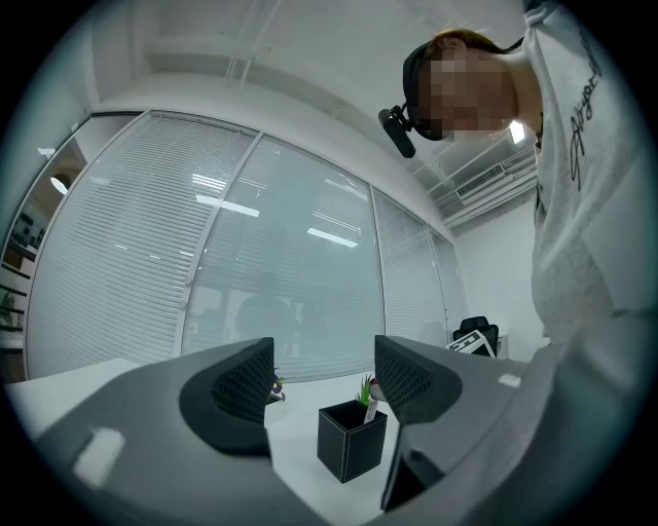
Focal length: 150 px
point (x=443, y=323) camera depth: 139.5 centimetres
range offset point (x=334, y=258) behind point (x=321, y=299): 12.6 centimetres
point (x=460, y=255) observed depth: 237.6 centimetres
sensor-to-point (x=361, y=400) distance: 32.4 centimetres
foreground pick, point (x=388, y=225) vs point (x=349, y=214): Point (x=349, y=214)
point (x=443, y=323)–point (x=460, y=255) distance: 172.2 centimetres
